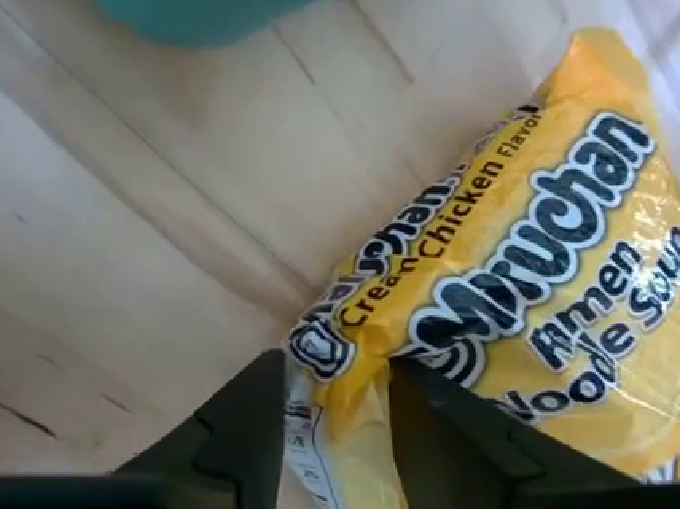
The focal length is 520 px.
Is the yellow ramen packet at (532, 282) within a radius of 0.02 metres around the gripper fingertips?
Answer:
No.
